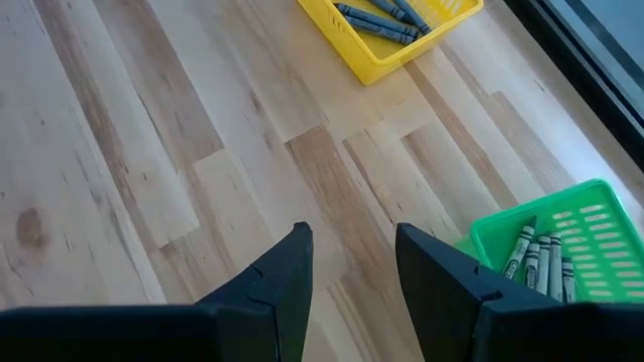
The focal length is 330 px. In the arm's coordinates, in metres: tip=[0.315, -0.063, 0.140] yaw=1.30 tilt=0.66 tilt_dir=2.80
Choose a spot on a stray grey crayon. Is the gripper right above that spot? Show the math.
Stray grey crayon: pixel (398, 16)
Where the gripper would land: (331, 262)
Error right in the image ≈ 0.065 m
Error up in the image ≈ 0.230 m
Image right, in the arm's axes = (cos(yaw), sin(yaw)) = (cos(1.30), sin(1.30)) = (0.267, 0.964)
Image up, in the arm's axes = (-sin(yaw), cos(yaw)) = (-0.964, 0.267)
Move = error right × image right + error up × image up = 0.065 × (0.267, 0.964) + 0.230 × (-0.964, 0.267) = (-0.204, 0.124) m
Goal = tip + move = (0.315, -0.063) + (-0.204, 0.124) = (0.111, 0.061) m
Distance to move = √((-0.204)² + 0.124²) = 0.239 m
Lined up (within 0.02 m)? 0.239 ≥ 0.02, so no
